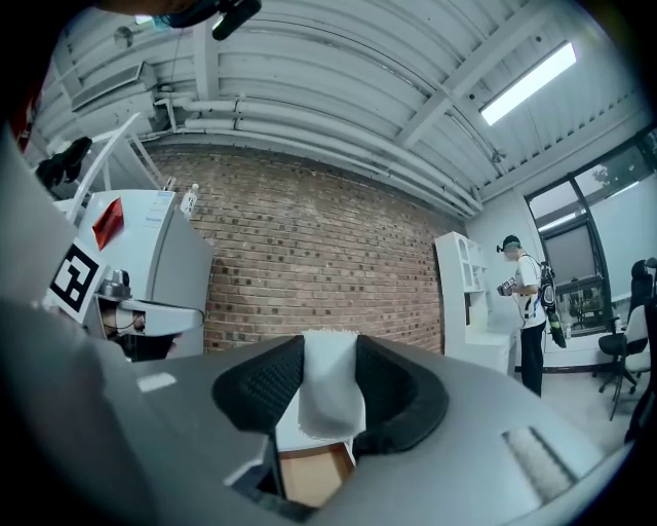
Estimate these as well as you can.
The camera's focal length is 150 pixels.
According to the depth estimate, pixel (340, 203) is 4.4ft from the camera.
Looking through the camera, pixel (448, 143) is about 4.3ft away.
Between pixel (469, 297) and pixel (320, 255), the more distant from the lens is pixel (469, 297).
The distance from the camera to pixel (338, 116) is 4.0ft.
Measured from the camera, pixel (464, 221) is 7.2ft away.
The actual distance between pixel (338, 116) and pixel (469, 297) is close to 8.2ft.
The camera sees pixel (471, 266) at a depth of 4.6ft.
